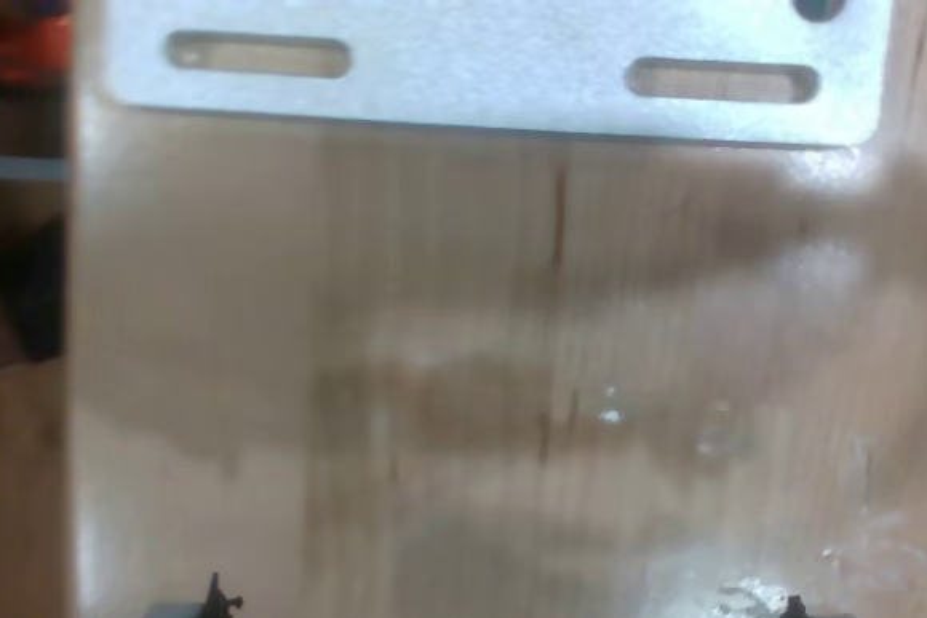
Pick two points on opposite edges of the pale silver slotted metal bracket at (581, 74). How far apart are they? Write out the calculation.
Physical size ≈ 12.5 cm
Endpoints: (99, 74), (883, 74)
Size in pixels = 883 - 99 = 784 px
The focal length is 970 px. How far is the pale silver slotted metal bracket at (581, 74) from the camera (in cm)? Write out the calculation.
Depth = focal length · physical size / size in pixels = 970 · 12.5 / 784 = 15.5 cm
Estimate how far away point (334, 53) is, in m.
0.157
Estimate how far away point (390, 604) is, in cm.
18.3
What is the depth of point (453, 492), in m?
0.178
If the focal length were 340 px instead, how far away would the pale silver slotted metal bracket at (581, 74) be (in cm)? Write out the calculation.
Depth = focal length · physical size / size in pixels = 340 · 12.5 / 784 = 5.4 cm
